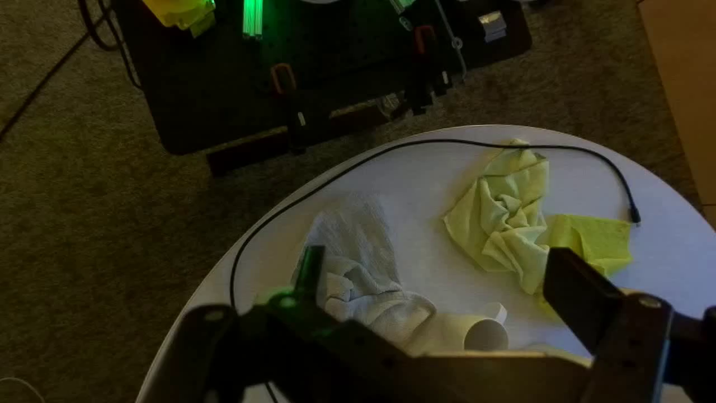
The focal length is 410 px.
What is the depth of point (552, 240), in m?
0.785
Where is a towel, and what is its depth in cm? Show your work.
Location: (495, 225)
Edge pixels: (479, 266), (547, 183)
Size in the image = sqrt((547 - 479)**2 + (266 - 183)**2) = 107 px
True size ~ 19.6 cm
Distance = focal length * true size / size in the image = 410 * 19.6 / 107 = 75.1 cm
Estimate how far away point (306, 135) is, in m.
0.575
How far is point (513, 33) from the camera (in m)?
0.667
